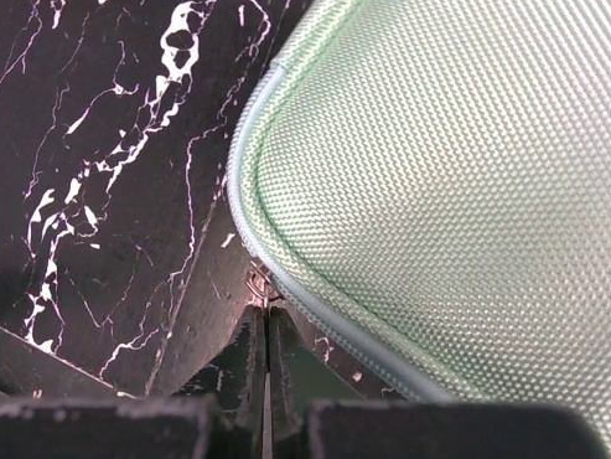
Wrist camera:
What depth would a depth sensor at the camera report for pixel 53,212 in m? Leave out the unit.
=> 0.263
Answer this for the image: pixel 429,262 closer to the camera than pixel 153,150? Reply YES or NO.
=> YES
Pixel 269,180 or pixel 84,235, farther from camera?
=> pixel 84,235
